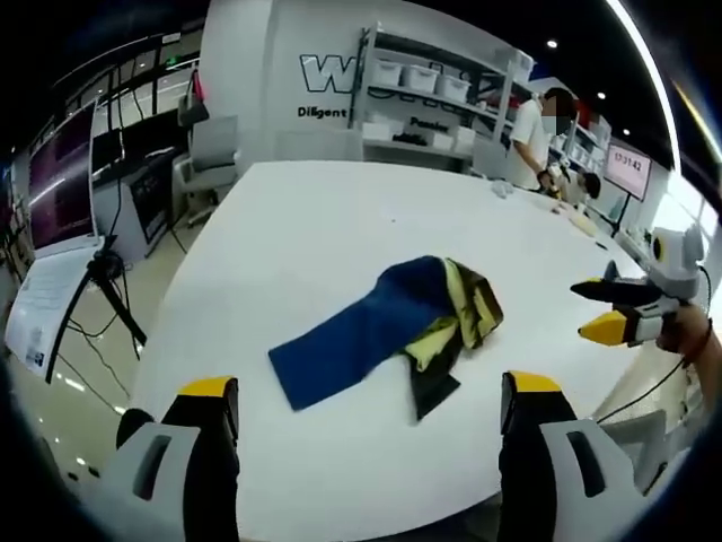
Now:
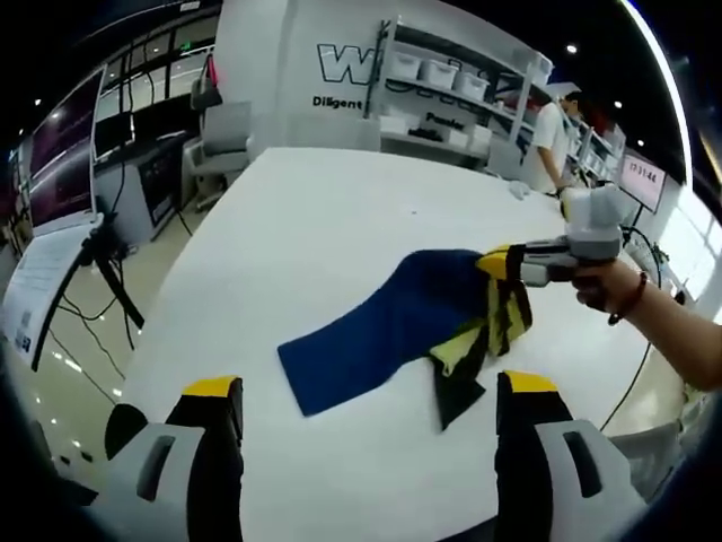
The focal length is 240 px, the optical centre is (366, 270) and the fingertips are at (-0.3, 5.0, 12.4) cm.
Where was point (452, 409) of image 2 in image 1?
[427, 402]
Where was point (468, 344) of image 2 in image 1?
[443, 341]
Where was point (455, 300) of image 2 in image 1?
[430, 301]
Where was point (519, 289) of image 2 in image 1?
[484, 286]
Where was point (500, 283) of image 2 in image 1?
[468, 282]
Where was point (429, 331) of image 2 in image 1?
[404, 330]
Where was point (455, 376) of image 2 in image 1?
[428, 371]
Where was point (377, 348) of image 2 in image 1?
[359, 348]
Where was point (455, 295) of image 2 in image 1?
[428, 296]
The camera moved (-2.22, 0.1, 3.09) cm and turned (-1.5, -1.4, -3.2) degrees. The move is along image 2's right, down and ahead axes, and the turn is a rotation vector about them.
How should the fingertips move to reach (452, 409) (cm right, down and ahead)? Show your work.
In image 1: (427, 402)
Lens distortion: too large to triangulate
Depth ≈ 21.7 cm
Right of the camera ≈ 9.4 cm
Down from the camera ≈ 15.0 cm
Offset = (right, down, depth) - fingertips = (9.4, 15.0, 21.7) - (-0.3, 5.0, 12.4) = (9.7, 10.0, 9.3) cm
Between the fingers? no
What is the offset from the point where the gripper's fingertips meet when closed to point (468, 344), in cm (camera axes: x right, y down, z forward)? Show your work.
In image 1: (443, 341)
Lens distortion: too large to triangulate
Depth ≈ 27.4 cm
Right of the camera ≈ 13.0 cm
Down from the camera ≈ 9.4 cm
Offset = (right, down, depth) - fingertips = (13.0, 9.4, 27.4) - (-0.3, 5.0, 12.4) = (13.3, 4.4, 15.0) cm
Between the fingers? no
